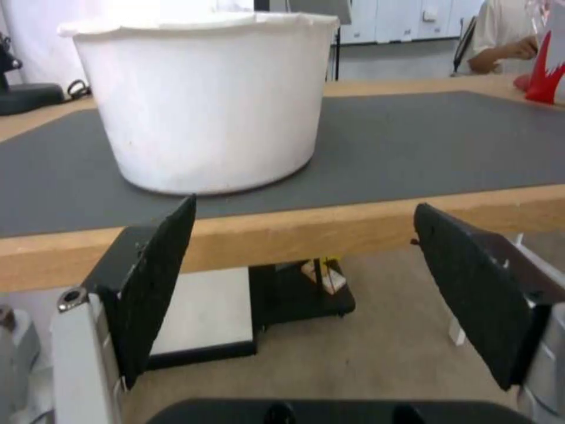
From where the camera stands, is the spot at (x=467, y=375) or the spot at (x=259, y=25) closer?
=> The spot at (x=259, y=25).
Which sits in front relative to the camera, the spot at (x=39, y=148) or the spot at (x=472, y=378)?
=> The spot at (x=39, y=148).
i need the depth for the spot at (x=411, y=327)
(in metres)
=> 1.224 metres.
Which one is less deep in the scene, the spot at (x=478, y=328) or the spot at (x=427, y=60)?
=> The spot at (x=478, y=328).
